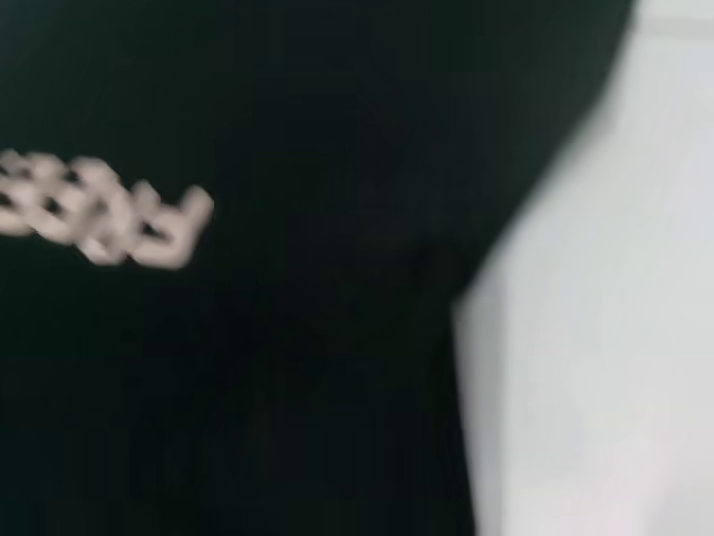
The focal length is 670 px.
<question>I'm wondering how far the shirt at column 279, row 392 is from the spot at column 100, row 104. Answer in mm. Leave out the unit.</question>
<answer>262</answer>
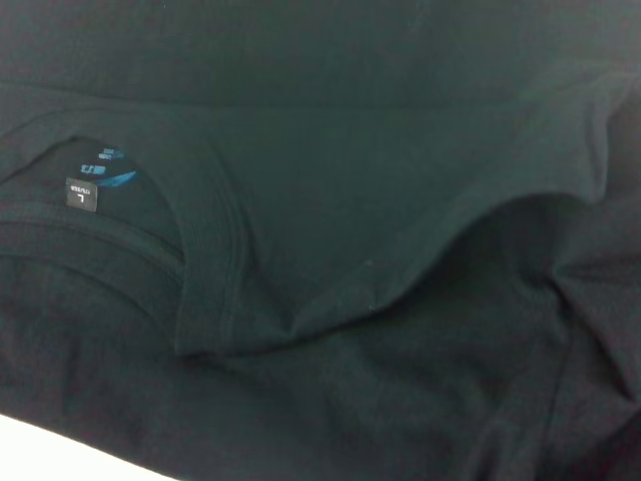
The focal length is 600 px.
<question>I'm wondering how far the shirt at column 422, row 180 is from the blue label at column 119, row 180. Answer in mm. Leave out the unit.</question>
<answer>151</answer>
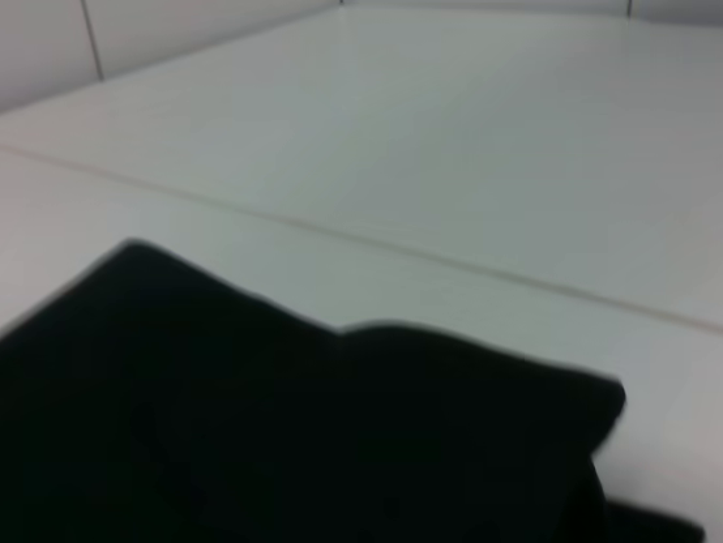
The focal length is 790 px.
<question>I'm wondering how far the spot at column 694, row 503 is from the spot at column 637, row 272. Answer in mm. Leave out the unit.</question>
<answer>158</answer>
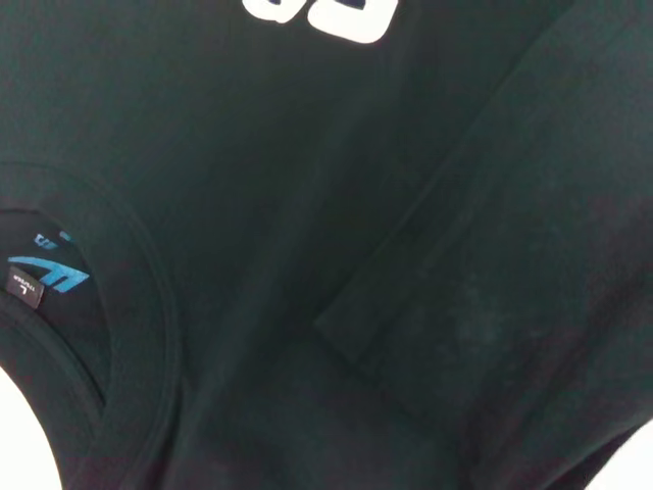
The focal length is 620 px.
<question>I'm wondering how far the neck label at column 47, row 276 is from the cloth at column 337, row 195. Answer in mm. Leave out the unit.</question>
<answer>132</answer>
